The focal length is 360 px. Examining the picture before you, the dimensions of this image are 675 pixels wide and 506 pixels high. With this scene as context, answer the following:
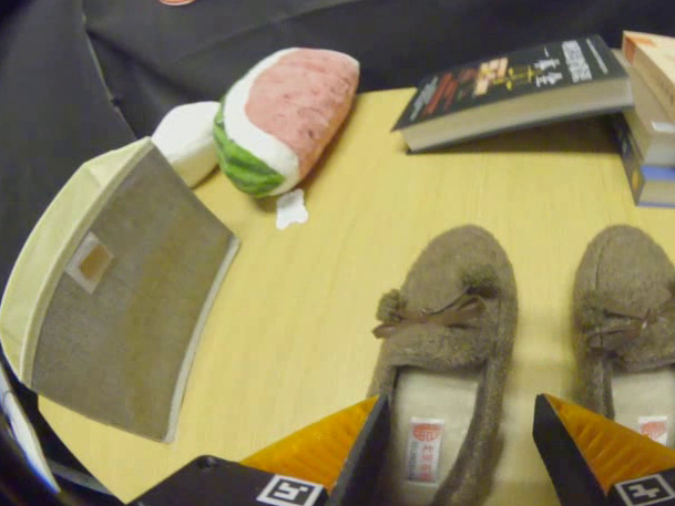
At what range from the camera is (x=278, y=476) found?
0.082m

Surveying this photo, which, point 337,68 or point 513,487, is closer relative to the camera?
point 513,487

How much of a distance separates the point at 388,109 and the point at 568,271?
0.421 metres

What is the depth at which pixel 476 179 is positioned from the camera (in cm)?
34.2

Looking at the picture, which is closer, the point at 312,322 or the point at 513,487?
the point at 513,487

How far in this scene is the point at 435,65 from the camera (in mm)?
559

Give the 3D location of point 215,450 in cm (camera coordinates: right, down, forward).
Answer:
(-11.9, 17.4, 23.3)

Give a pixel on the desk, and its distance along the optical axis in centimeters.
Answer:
[519, 204], 29.9 centimeters

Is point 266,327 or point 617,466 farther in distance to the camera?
point 266,327

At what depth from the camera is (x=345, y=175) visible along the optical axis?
0.424m

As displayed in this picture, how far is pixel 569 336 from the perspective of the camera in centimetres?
19.6

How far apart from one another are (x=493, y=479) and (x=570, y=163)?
35.6cm

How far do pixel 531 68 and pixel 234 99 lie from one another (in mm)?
351

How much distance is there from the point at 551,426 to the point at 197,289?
330mm

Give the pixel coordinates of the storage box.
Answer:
(114, 310)

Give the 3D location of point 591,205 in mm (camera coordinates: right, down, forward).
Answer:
(229, -52, 265)

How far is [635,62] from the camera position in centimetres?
25.2

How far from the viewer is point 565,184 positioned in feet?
0.968

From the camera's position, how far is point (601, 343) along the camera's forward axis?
142mm
